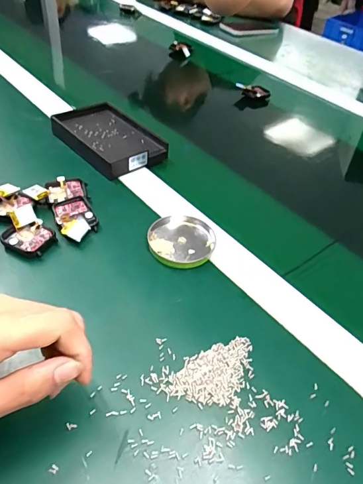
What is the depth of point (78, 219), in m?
0.38
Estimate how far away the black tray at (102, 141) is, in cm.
50.2
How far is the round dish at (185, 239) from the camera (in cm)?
38.3
